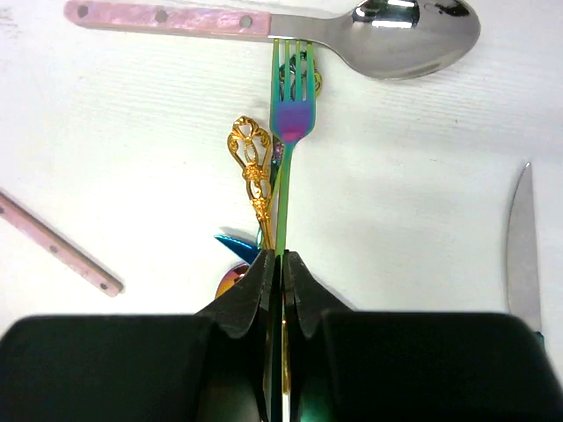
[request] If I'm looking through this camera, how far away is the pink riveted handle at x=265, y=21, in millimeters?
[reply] 182 millimeters.
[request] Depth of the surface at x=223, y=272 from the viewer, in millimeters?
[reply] 252 millimeters.
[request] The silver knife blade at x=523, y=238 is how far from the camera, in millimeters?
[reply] 209 millimeters.
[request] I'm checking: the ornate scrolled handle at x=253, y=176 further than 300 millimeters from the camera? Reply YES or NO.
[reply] NO.
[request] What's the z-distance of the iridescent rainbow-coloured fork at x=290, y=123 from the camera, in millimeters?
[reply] 163 millimeters.
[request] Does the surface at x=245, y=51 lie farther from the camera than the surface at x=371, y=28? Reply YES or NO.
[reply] YES.
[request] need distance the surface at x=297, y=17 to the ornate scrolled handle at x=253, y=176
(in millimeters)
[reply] 89 millimeters.
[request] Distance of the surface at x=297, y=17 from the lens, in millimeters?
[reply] 179 millimeters.
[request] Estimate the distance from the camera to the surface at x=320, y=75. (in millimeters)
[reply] 187 millimeters.
